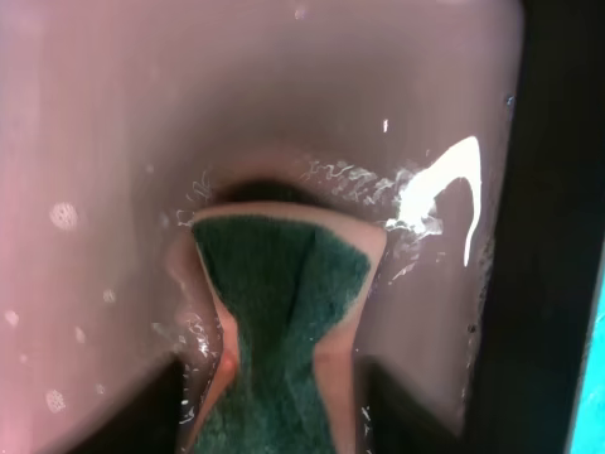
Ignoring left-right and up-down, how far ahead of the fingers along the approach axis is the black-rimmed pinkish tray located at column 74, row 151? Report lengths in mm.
65 millimeters.
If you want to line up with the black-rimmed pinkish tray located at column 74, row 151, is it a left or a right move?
Left.
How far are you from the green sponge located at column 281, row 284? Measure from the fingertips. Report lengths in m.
0.022 meters.
